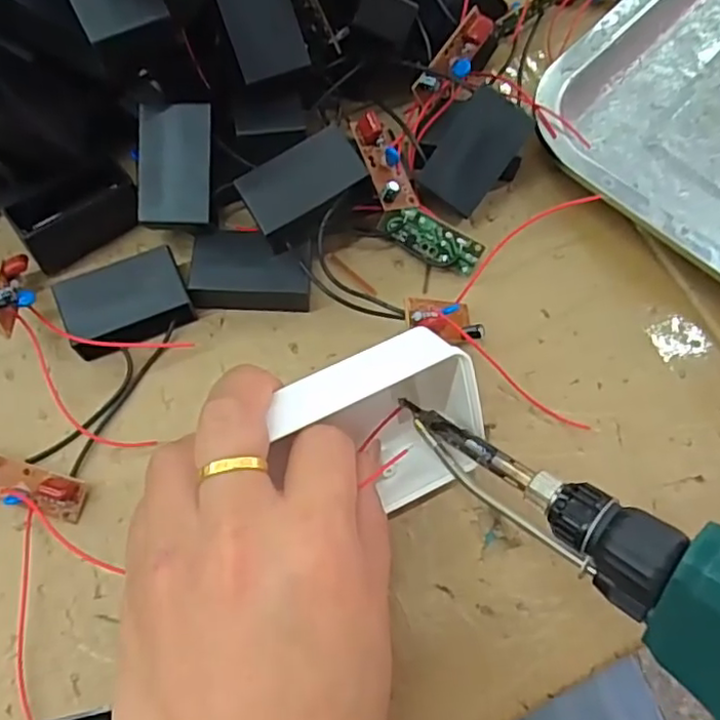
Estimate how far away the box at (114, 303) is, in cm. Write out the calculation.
Edge pixels: (63, 325), (183, 281)
True size ≈ 5.1 cm
Size in pixels = √((183 - 63)² + (325 - 281)²) = 128 px
Focal length ≈ 640 px
Distance = focal length · true size / size in pixels = 640 · 5.1 / 128 = 25.5 cm
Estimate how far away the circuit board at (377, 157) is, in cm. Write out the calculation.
Edge pixels: (363, 111), (403, 209)
True size ≈ 4.4 cm
Size in pixels = √((403 - 363)² + (209 - 111)²) = 106 px
Distance = focal length · true size / size in pixels = 640 · 4.4 / 106 = 26.6 cm
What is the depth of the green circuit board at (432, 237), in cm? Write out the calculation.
Edge pixels: (383, 213), (476, 266)
True size ≈ 4.5 cm
Size in pixels = √((476 - 383)² + (266 - 213)²) = 107 px
Distance = focal length · true size / size in pixels = 640 · 4.5 / 107 = 26.9 cm
